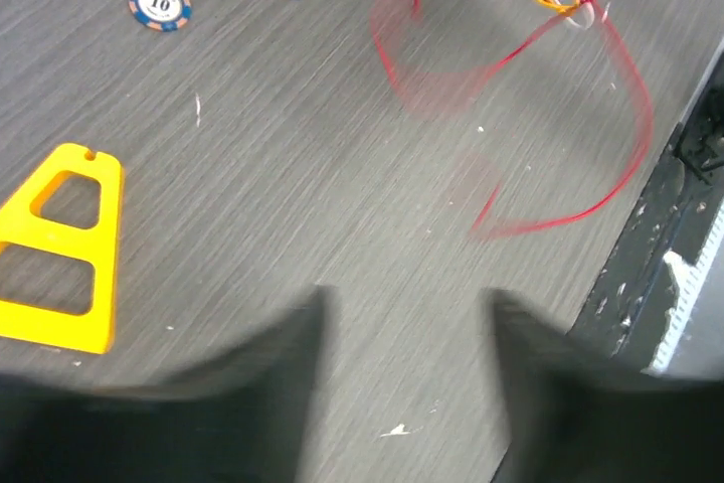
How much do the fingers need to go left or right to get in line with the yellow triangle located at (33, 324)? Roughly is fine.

left 23 centimeters

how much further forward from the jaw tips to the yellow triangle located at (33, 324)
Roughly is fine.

about 5 centimeters

